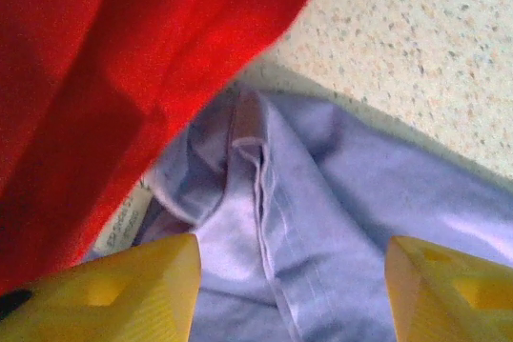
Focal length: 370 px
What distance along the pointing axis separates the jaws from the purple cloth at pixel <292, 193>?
0.073 m

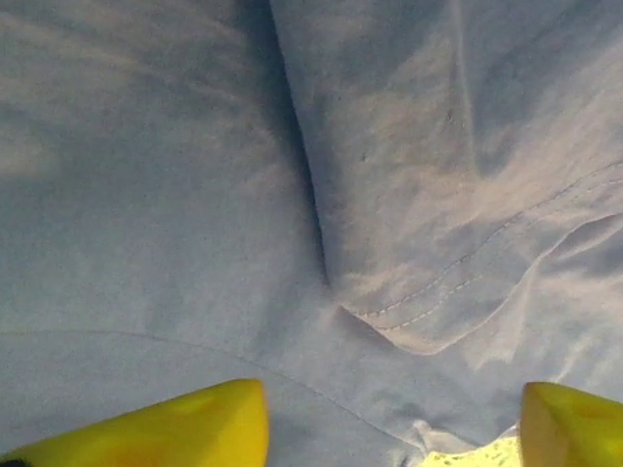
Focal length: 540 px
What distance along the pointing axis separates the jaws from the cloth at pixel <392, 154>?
0.068 m

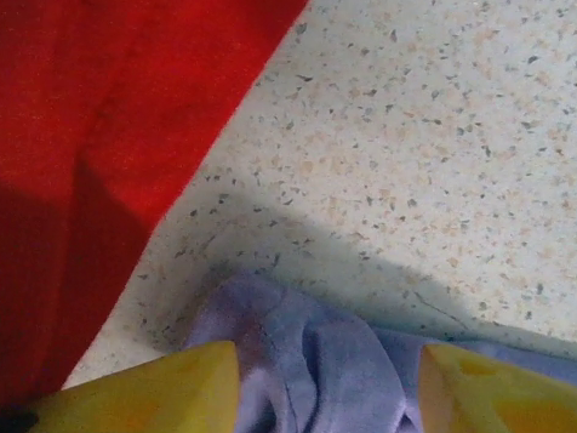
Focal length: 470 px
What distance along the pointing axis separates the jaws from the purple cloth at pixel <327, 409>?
0.013 m

